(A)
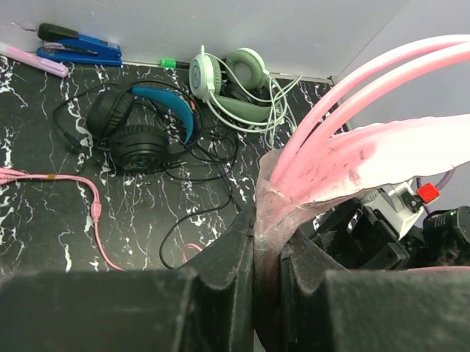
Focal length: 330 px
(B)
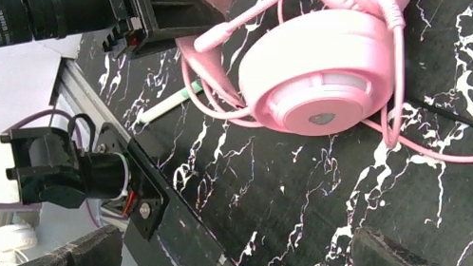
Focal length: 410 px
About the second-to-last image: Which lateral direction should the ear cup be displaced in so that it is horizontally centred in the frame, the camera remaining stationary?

Right

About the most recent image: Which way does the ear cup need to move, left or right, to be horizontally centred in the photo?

Left

